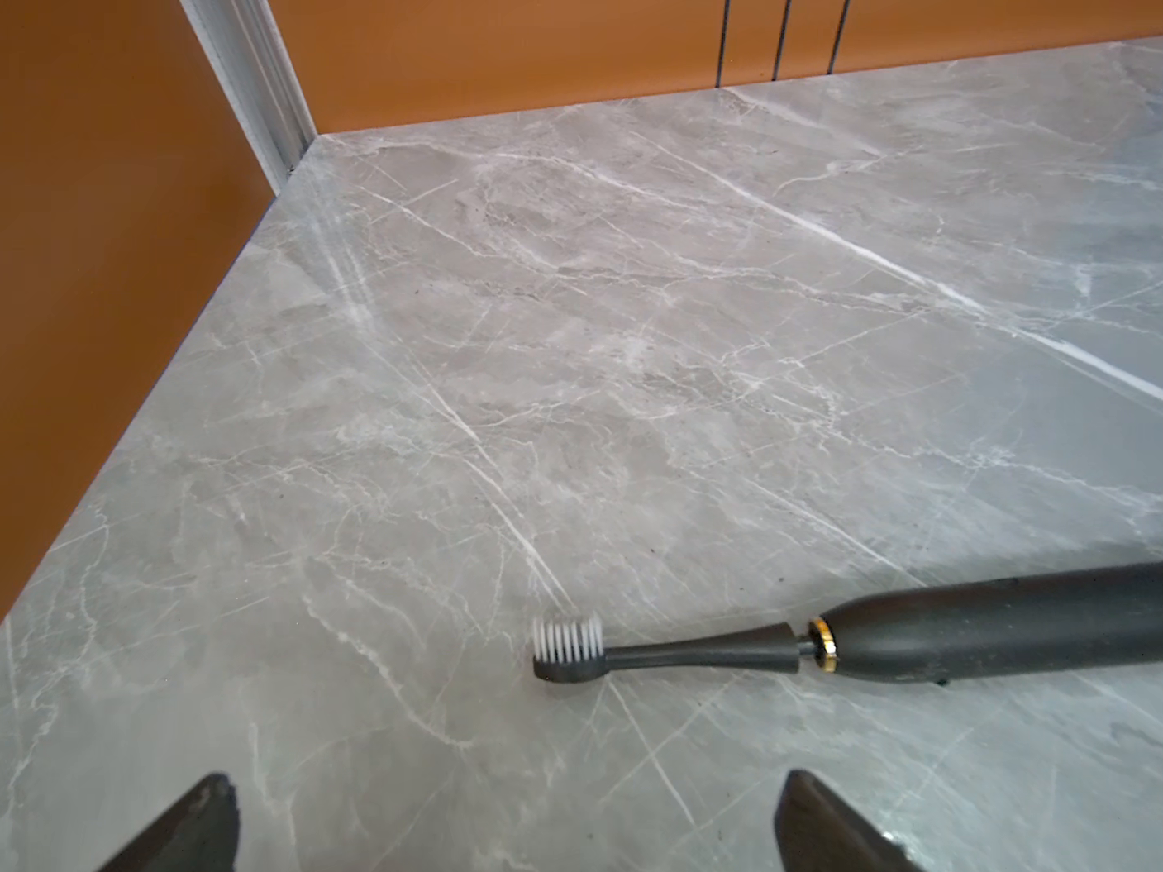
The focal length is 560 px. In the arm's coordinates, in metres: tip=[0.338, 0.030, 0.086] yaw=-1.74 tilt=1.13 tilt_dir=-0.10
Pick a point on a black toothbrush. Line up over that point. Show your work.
Black toothbrush: pixel (1022, 623)
Where the gripper would land: (551, 853)
Error right in the picture ≈ 0.128 m
Error up in the picture ≈ 0.043 m
Picture right, in the arm's axes = (cos(yaw), sin(yaw)) = (cos(-1.74), sin(-1.74)) = (-0.168, -0.986)
Picture up, in the arm's axes = (-sin(yaw), cos(yaw)) = (0.986, -0.168)
Move = error right × picture right + error up × picture up = 0.128 × (-0.168, -0.986) + 0.043 × (0.986, -0.168) = (0.021, -0.133) m
Target = tip + move = (0.338, 0.030) + (0.021, -0.133) = (0.359, -0.103) m
Distance to move = √(0.021² + (-0.133)²) = 0.135 m
Lined up before moving (within 0.02 m)? 0.135 ≥ 0.02, so no
